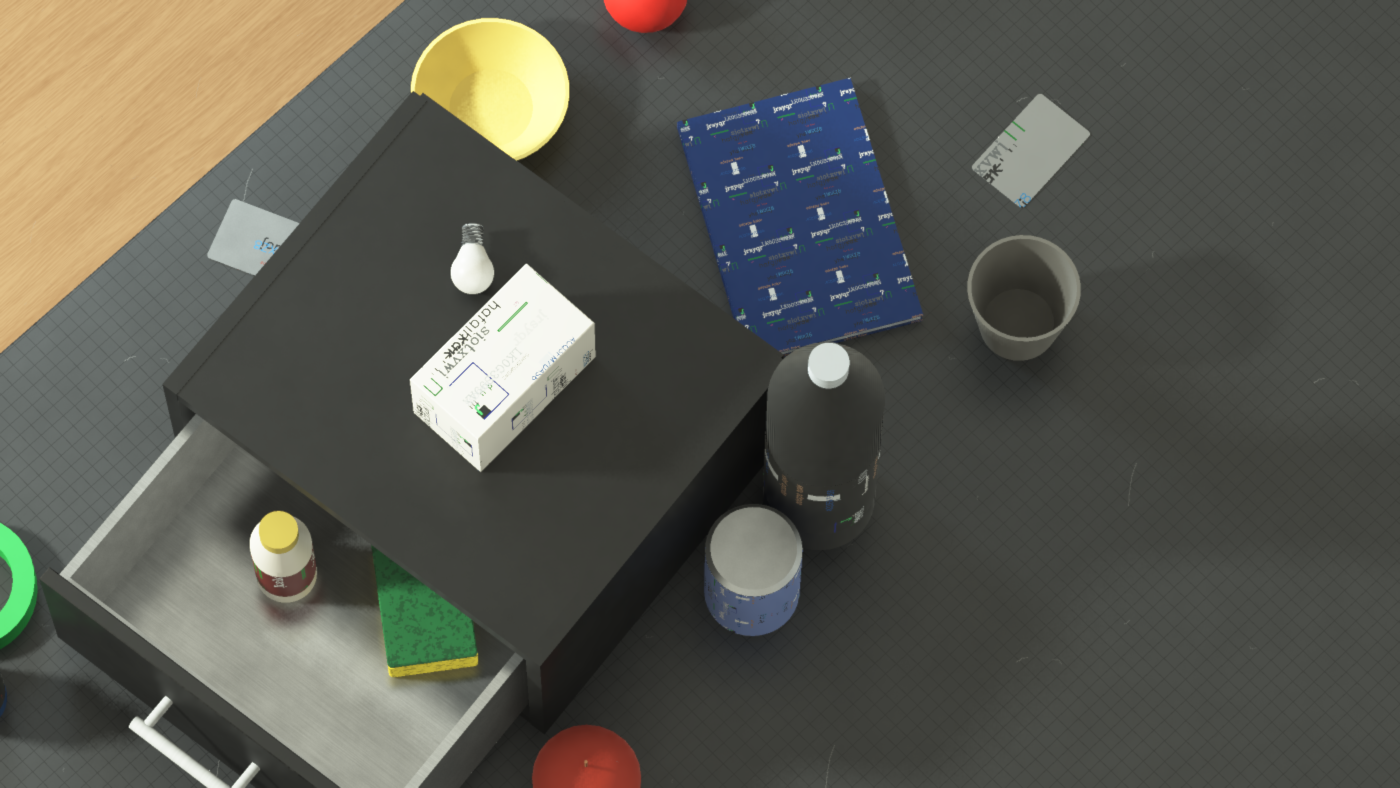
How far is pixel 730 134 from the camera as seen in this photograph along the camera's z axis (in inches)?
189.80

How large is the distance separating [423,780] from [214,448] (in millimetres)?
342

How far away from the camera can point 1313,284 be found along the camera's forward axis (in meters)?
4.795

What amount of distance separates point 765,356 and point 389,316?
28.7cm

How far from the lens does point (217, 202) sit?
4.813 m

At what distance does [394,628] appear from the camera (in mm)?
4645

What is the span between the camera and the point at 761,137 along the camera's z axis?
4820 mm

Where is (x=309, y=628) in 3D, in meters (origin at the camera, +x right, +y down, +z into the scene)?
(-0.302, 0.181, 4.678)

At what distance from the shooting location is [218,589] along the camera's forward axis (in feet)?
15.380

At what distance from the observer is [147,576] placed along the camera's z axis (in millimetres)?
4691

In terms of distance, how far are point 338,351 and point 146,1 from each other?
1.252 m

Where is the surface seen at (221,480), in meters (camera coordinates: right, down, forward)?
(-0.373, 0.067, 4.718)

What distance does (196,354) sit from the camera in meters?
4.578

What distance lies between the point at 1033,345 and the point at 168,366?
26.78 inches

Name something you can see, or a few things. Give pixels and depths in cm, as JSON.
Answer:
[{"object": "book", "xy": [800, 218], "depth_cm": 479.7}, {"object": "bowl", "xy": [497, 82], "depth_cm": 484.5}]
